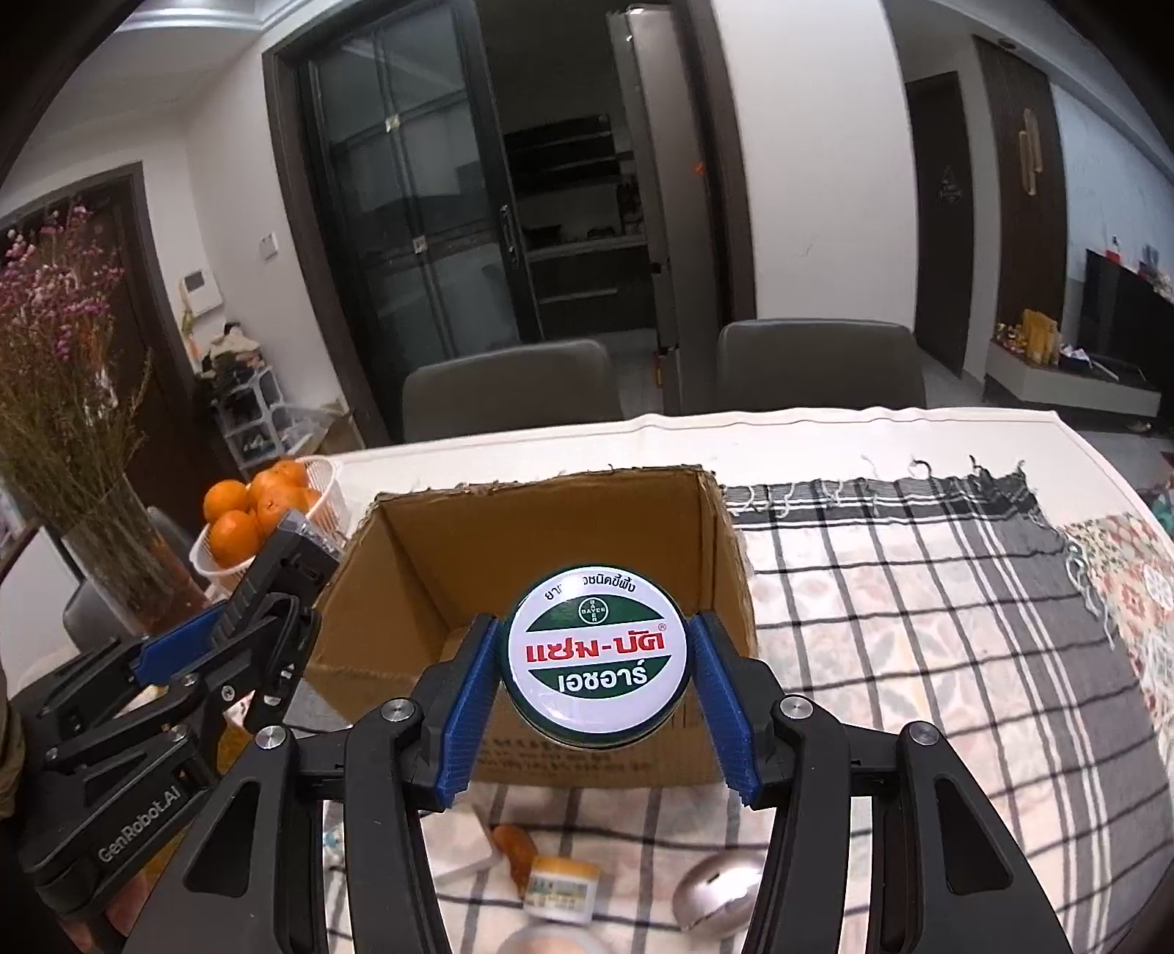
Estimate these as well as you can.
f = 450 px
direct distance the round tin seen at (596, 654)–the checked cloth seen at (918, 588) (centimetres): 36.9
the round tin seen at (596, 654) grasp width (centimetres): 4.4
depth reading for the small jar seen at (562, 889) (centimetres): 17.6
